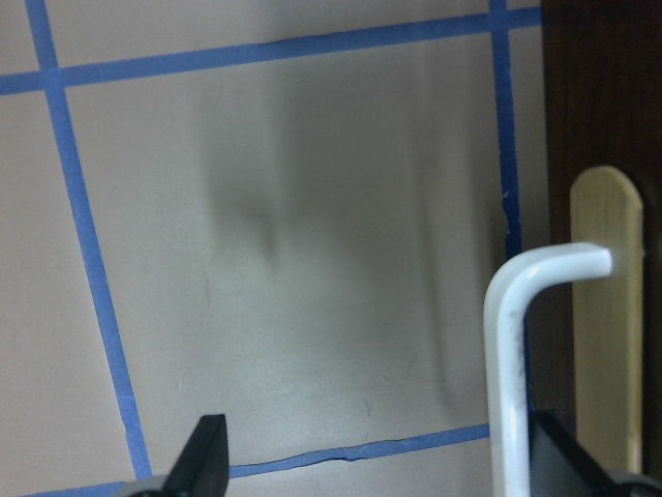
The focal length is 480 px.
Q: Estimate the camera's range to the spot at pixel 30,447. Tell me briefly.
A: 30.6 cm from the camera.
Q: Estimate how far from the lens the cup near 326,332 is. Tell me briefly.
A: I can't find the cup in this picture.
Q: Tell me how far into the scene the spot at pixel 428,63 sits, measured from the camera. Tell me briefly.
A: 27.1 cm.
